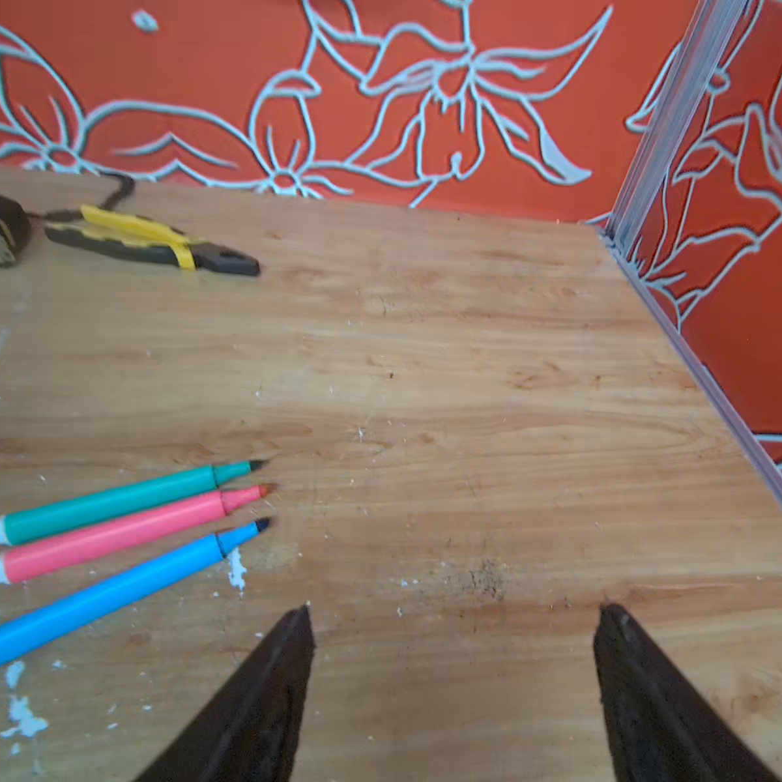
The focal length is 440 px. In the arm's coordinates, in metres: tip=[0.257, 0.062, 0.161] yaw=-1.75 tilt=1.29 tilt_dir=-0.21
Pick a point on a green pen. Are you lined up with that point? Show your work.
Green pen: pixel (20, 528)
Where the gripper would land if lowered vertically: (411, 756)
Offset right in the picture ≈ -0.202 m
Offset up in the picture ≈ 0.079 m
Picture right, in the arm's axes = (cos(yaw), sin(yaw)) = (cos(-1.75), sin(-1.75)) = (-0.178, -0.984)
Picture up, in the arm's axes = (-sin(yaw), cos(yaw)) = (0.984, -0.178)
Move = offset right × picture right + offset up × picture up = -0.202 × (-0.178, -0.984) + 0.079 × (0.984, -0.178) = (0.114, 0.185) m
Goal = tip + move = (0.257, 0.062) + (0.114, 0.185) = (0.371, 0.247) m
Distance to move = √(0.114² + 0.185²) = 0.217 m
Lined up (within 0.02 m)? 0.217 ≥ 0.02, so no
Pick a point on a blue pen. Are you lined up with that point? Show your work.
Blue pen: pixel (7, 642)
Where the gripper would land if lowered vertically: (411, 756)
Offset right in the picture ≈ -0.178 m
Offset up in the picture ≈ 0.032 m
Picture right, in the arm's axes = (cos(yaw), sin(yaw)) = (cos(-1.75), sin(-1.75)) = (-0.178, -0.984)
Picture up, in the arm's axes = (-sin(yaw), cos(yaw)) = (0.984, -0.178)
Move = offset right × picture right + offset up × picture up = -0.178 × (-0.178, -0.984) + 0.032 × (0.984, -0.178) = (0.063, 0.169) m
Goal = tip + move = (0.257, 0.062) + (0.063, 0.169) = (0.320, 0.231) m
Distance to move = √(0.063² + 0.169²) = 0.180 m
Lined up (within 0.02 m)? 0.180 ≥ 0.02, so no
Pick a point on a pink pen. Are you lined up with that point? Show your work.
Pink pen: pixel (76, 547)
Where the gripper would land if lowered vertically: (411, 756)
Offset right in the picture ≈ -0.172 m
Offset up in the picture ≈ 0.071 m
Picture right, in the arm's axes = (cos(yaw), sin(yaw)) = (cos(-1.75), sin(-1.75)) = (-0.178, -0.984)
Picture up, in the arm's axes = (-sin(yaw), cos(yaw)) = (0.984, -0.178)
Move = offset right × picture right + offset up × picture up = -0.172 × (-0.178, -0.984) + 0.071 × (0.984, -0.178) = (0.100, 0.157) m
Goal = tip + move = (0.257, 0.062) + (0.100, 0.157) = (0.357, 0.219) m
Distance to move = √(0.100² + 0.157²) = 0.186 m
Lined up (within 0.02 m)? 0.186 ≥ 0.02, so no
